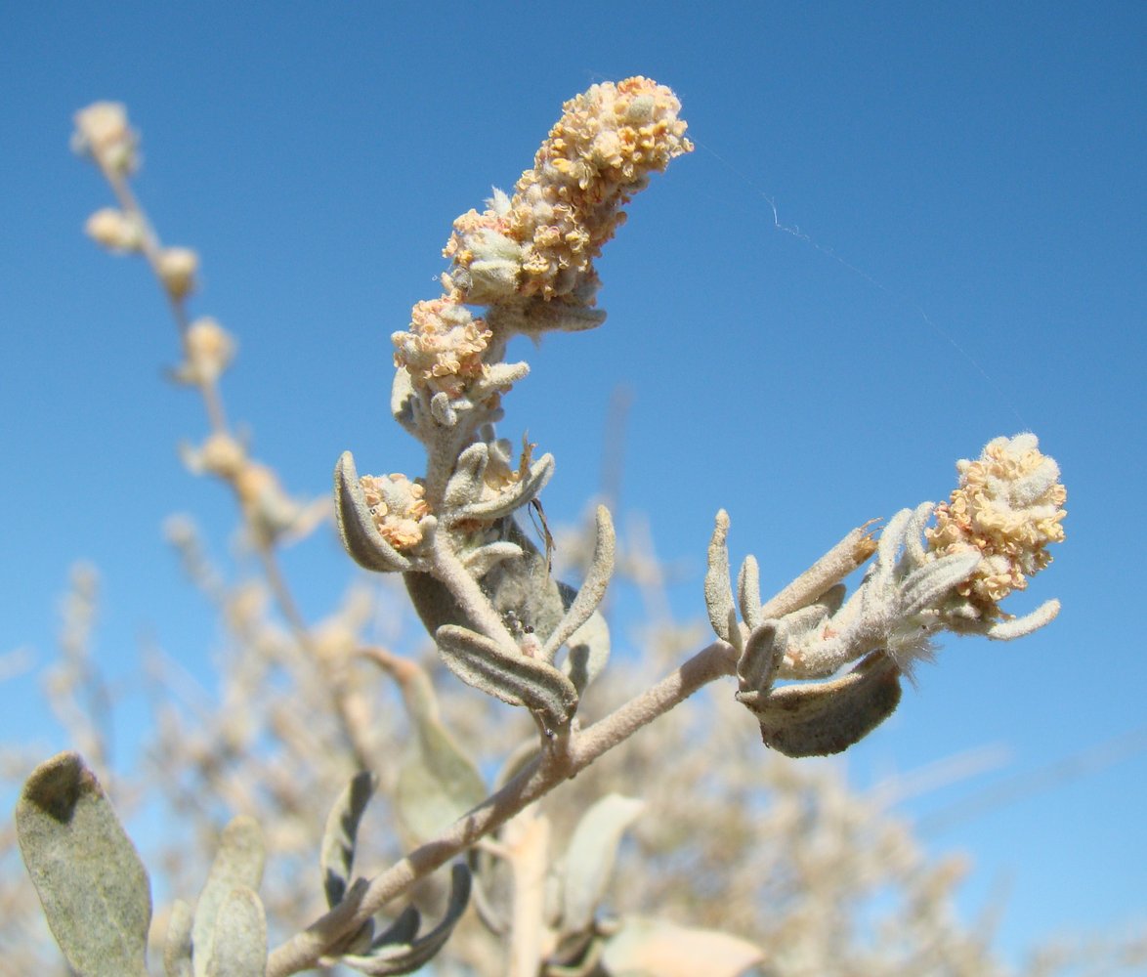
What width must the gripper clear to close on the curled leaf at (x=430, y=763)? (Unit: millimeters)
6mm.
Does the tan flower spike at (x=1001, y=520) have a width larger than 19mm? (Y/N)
N.
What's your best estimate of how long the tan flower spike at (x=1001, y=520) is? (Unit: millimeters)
11mm.
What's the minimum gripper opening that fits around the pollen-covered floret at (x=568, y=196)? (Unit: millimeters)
7mm.
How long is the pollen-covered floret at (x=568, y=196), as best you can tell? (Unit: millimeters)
18mm.
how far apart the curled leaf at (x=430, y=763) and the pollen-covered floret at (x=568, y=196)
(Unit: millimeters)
62mm.
